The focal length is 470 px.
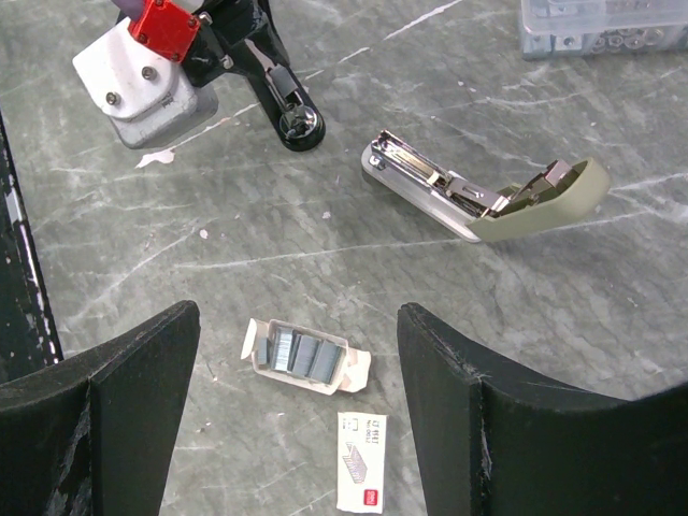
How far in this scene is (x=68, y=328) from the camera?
34.1 centimetres

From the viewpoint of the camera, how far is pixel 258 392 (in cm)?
31.2

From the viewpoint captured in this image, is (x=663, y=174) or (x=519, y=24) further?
(x=519, y=24)

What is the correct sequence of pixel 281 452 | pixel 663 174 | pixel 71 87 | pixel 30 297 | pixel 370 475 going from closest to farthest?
pixel 370 475, pixel 281 452, pixel 663 174, pixel 30 297, pixel 71 87

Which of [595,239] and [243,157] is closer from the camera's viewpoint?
[595,239]

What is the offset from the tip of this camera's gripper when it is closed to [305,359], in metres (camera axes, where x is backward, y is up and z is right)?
(-0.159, -0.049, -0.010)

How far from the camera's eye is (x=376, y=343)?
313mm

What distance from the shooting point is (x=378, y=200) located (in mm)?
342

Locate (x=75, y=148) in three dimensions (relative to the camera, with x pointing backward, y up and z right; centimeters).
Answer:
(-38.7, 9.4, -23.2)

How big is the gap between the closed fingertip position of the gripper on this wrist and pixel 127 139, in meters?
0.113

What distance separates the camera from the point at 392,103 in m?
0.363

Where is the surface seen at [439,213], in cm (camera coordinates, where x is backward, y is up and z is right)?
(-32.0, 3.0, 6.4)

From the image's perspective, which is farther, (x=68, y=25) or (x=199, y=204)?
(x=68, y=25)

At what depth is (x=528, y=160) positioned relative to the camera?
337 millimetres

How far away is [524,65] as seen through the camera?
360 mm

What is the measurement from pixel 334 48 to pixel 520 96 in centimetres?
15.1

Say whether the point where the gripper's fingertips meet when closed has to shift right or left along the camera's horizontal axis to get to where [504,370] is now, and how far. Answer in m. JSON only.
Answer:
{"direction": "right", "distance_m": 0.045}

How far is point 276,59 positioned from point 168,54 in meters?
0.167

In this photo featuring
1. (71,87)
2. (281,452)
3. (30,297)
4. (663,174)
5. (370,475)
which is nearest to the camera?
(370,475)

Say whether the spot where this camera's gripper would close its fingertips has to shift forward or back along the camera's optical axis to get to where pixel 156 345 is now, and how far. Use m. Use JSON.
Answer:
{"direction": "back", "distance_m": 0.037}

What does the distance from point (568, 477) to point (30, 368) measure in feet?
1.261

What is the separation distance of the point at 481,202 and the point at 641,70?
0.174 meters

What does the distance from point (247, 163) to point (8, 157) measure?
0.738 ft

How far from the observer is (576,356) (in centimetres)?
29.8

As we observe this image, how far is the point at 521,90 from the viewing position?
0.354 metres

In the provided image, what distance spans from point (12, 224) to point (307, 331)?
27.1 centimetres

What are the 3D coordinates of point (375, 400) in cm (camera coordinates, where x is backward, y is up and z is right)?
(-30.3, -9.2, 2.0)
